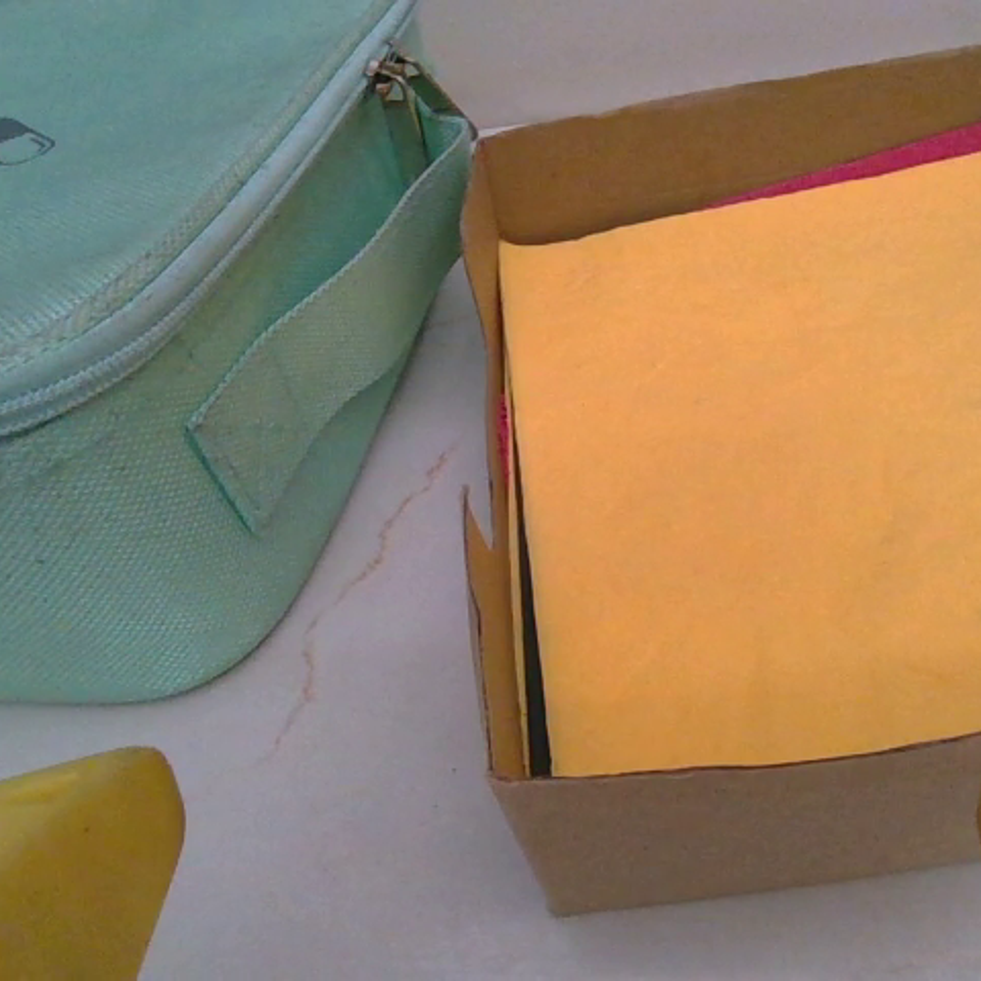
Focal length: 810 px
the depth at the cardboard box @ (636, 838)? 11.9 cm.
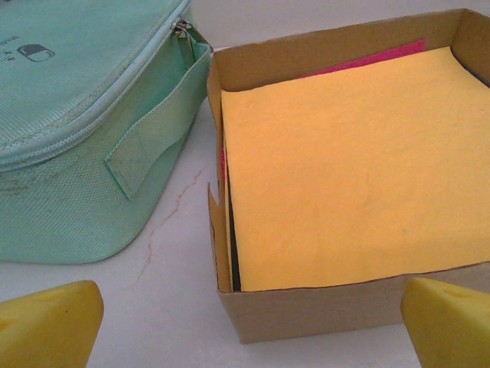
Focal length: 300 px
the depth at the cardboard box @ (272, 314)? 11.9 cm.
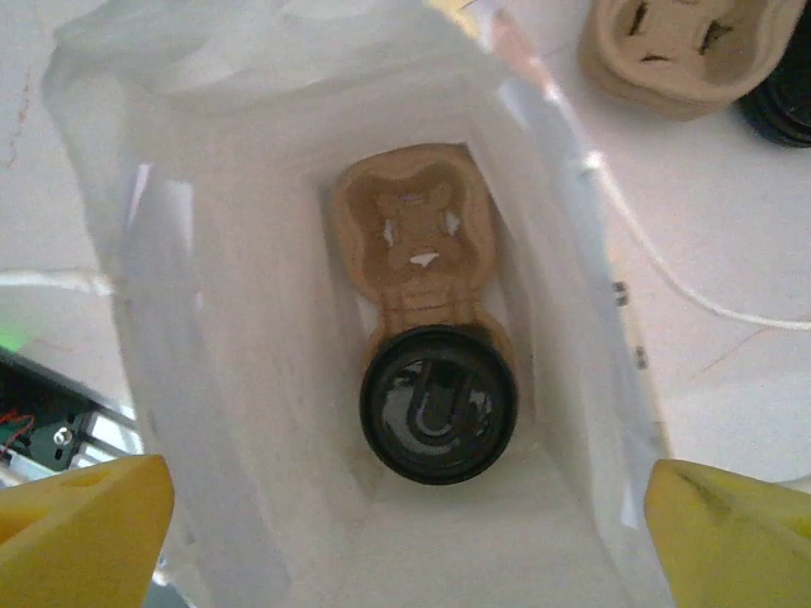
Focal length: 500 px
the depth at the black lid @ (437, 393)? 26.6 cm.
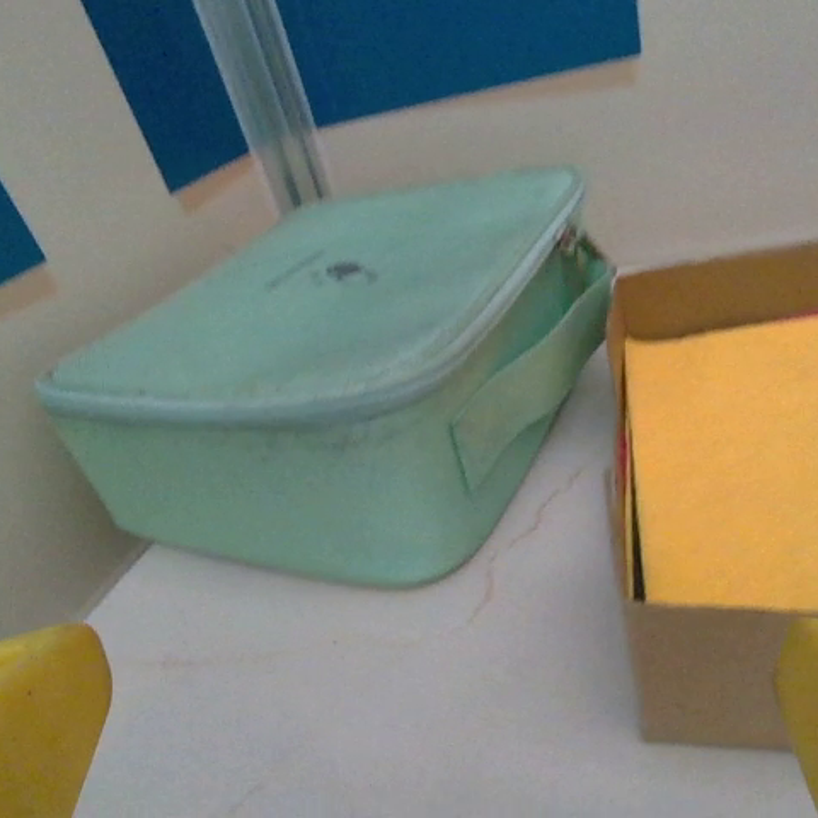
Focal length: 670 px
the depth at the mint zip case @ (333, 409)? 22.9 cm.
